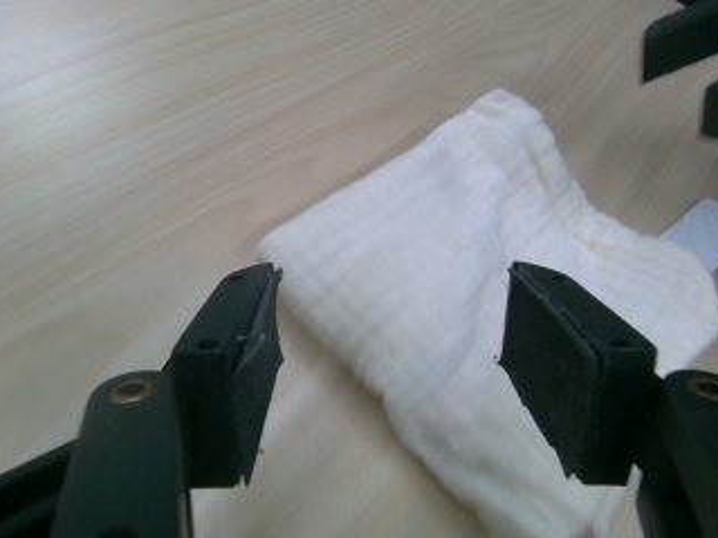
The spot at column 353, row 270 — depth? 165 mm from the camera.
is the spot at column 48, row 54 behind the spot at column 34, row 149 depth-wise Yes
Tell me whether the spot at column 45, row 54 is closer to the camera than the spot at column 16, row 308. No
